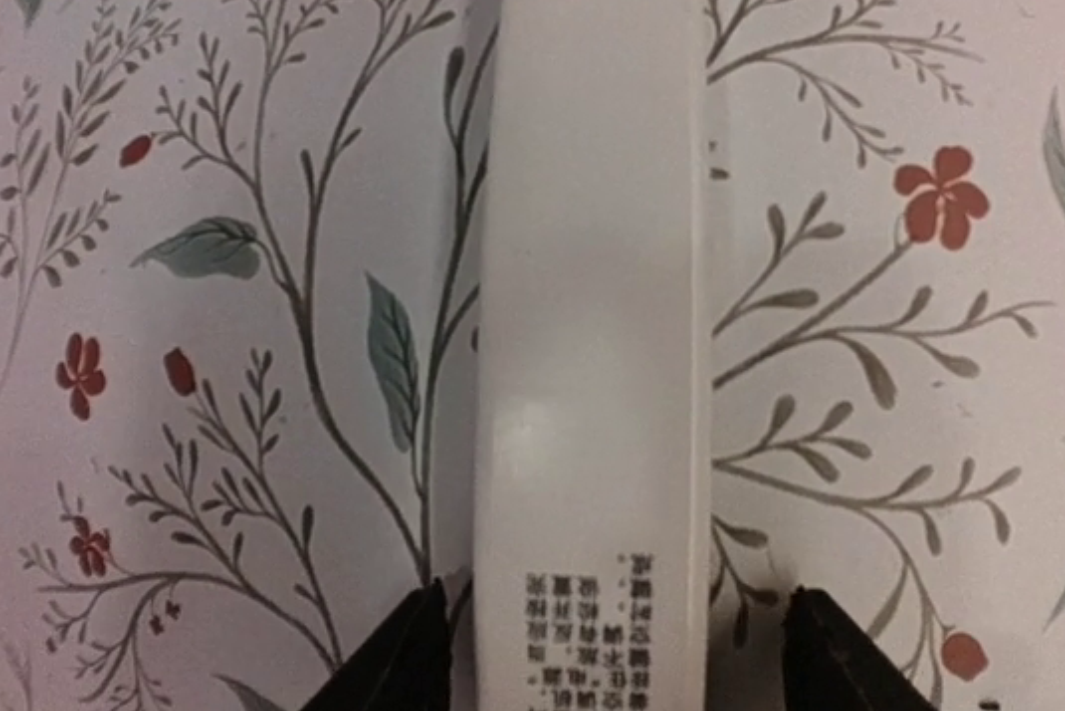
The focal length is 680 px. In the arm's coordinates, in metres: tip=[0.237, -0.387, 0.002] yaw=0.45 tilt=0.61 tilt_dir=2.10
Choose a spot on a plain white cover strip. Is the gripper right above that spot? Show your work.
Plain white cover strip: pixel (592, 453)
Going straight down, the gripper lands at: (617, 623)
Error right in the picture ≈ -0.002 m
Error up in the picture ≈ 0.029 m
Picture right, in the arm's axes = (cos(yaw), sin(yaw)) = (cos(0.45), sin(0.45)) = (0.900, 0.435)
Picture up, in the arm's axes = (-sin(yaw), cos(yaw)) = (-0.435, 0.900)
Move = error right × picture right + error up × picture up = -0.002 × (0.900, 0.435) + 0.029 × (-0.435, 0.900) = (-0.014, 0.025) m
Target = tip + move = (0.237, -0.387) + (-0.014, 0.025) = (0.223, -0.362) m
Distance to move = √((-0.014)² + 0.025²) = 0.029 m
Lined up (within 0.02 m)? 0.029 ≥ 0.02, so no
